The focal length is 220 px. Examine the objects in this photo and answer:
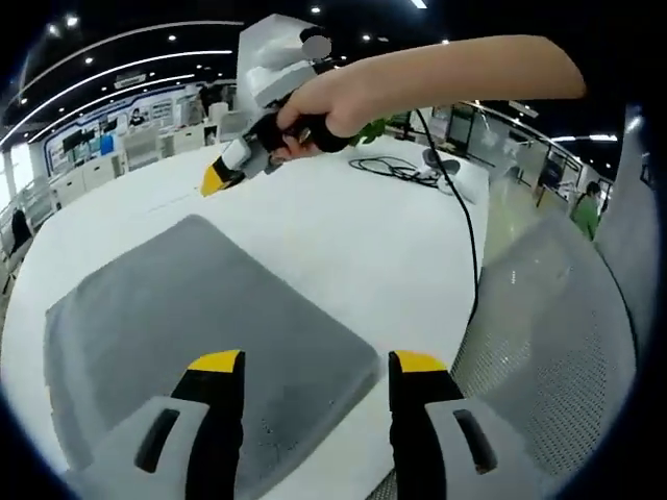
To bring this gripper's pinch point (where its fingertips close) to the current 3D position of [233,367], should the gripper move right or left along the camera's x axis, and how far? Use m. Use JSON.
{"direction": "left", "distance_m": 0.041}

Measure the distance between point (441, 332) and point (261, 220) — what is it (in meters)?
0.310

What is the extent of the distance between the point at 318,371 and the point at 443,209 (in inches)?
18.46

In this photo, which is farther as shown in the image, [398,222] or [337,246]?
[398,222]

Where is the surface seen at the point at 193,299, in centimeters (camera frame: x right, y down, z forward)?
(-14.6, 5.0, 20.3)

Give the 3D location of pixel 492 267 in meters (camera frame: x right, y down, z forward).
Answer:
(0.271, 0.024, 0.290)

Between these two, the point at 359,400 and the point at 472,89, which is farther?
the point at 359,400

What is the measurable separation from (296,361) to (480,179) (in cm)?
118.1

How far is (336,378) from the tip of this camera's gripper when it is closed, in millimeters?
67

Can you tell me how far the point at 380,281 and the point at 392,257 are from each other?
57 mm

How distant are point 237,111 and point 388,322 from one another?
3.020 metres

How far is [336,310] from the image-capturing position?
0.224m

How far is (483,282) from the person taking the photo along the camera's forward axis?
0.277 metres

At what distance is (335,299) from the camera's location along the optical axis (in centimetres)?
23.6

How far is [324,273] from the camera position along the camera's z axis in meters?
0.268

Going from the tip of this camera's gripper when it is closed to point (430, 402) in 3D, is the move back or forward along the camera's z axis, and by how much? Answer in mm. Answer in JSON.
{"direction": "back", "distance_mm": 64}

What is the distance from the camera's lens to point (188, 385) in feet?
0.211

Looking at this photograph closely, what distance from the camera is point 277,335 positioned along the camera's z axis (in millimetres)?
187

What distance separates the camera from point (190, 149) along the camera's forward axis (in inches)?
81.47

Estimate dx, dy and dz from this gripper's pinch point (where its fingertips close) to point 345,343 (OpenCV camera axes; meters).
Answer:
(0.018, 0.032, 0.065)

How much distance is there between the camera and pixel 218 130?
2183 mm

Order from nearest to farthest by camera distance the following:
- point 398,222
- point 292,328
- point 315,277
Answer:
1. point 292,328
2. point 315,277
3. point 398,222

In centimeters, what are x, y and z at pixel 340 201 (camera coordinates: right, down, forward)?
(2.4, -10.3, 43.6)

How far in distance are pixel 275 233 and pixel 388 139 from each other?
1432 millimetres

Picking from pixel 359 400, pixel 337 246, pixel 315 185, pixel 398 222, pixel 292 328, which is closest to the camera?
pixel 359 400

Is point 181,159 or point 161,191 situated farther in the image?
point 181,159

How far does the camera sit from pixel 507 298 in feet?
0.706
